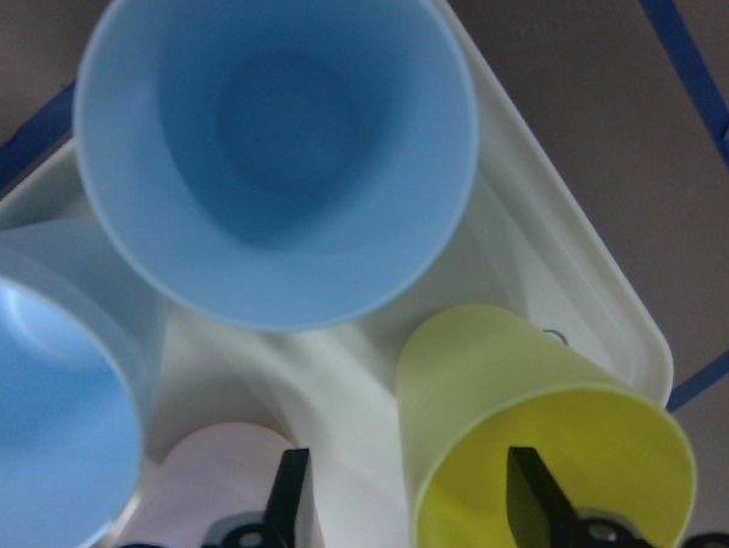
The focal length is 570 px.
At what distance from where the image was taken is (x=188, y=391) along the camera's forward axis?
0.687ft

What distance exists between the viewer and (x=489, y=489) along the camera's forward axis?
198 mm

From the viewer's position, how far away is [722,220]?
0.221 metres

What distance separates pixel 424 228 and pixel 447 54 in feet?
0.119

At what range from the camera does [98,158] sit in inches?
4.24

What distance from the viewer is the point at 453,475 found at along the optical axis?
0.198 m

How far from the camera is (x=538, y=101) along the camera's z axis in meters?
0.197

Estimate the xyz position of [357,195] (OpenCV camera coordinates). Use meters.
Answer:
(-0.002, -0.023, 0.170)

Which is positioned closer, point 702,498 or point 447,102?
point 447,102

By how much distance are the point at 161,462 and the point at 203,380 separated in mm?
38

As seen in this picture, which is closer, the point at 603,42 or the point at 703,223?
the point at 603,42

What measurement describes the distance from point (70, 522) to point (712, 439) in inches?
10.07

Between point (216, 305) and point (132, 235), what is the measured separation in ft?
0.070

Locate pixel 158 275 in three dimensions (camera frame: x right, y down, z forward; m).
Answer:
(-0.041, 0.000, 0.113)

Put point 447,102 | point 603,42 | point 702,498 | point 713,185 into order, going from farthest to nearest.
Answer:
point 702,498
point 713,185
point 603,42
point 447,102

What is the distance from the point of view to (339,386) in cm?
21.7

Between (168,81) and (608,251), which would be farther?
(608,251)

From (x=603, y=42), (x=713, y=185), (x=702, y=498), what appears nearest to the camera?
(x=603, y=42)

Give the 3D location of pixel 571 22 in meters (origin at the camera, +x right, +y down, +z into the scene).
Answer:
(0.069, -0.084, 0.190)

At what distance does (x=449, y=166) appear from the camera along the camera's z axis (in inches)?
4.78

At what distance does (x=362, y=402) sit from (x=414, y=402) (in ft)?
0.172

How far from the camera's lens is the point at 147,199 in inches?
4.93

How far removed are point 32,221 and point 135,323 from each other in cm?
7.3
